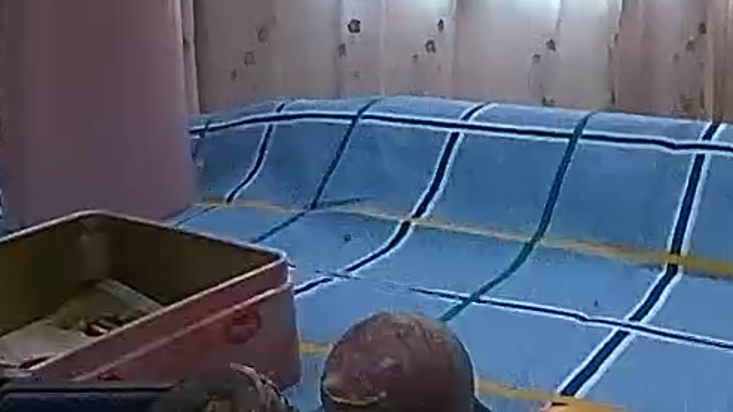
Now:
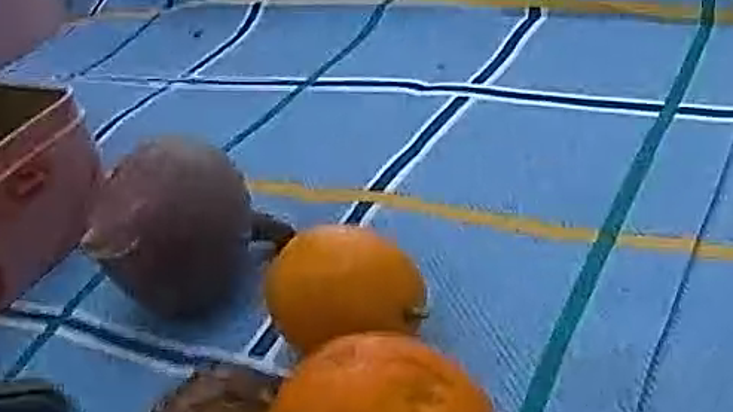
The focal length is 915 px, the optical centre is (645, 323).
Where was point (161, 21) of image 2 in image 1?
[307, 220]
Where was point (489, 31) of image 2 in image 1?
[635, 280]
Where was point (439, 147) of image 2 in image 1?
[613, 369]
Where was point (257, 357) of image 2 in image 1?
out of view
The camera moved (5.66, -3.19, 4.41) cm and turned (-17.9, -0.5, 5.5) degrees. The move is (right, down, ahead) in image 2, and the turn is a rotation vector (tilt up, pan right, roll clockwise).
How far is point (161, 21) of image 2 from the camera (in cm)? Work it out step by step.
In image 1: (307, 220)
Lens distortion: too large to triangulate
Estimated depth ~ 43.5 cm
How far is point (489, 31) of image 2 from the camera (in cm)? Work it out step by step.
In image 1: (635, 280)
Lens distortion: too large to triangulate
Estimated depth ~ 37.7 cm
